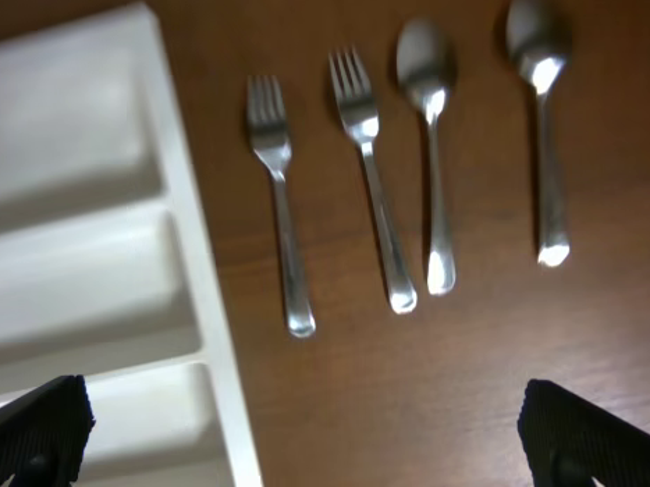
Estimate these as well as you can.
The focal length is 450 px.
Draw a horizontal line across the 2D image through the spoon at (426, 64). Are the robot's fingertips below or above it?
below
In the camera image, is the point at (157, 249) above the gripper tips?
yes
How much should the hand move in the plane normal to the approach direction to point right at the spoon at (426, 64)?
8.6 cm to the right / 4.9 cm up
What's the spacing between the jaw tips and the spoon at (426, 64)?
28.1 cm
